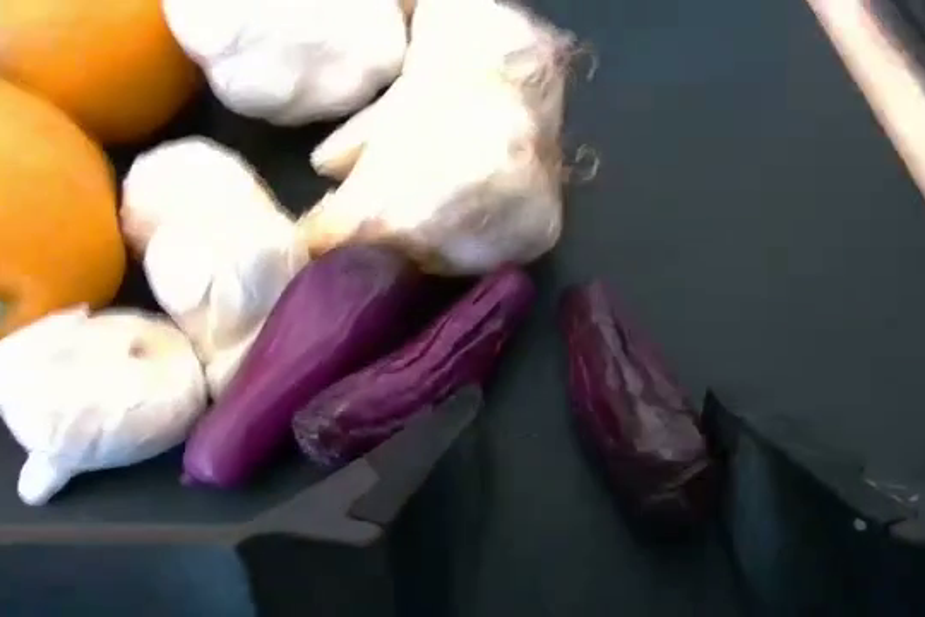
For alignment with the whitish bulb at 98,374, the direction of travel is left.
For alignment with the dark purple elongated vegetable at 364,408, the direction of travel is left.
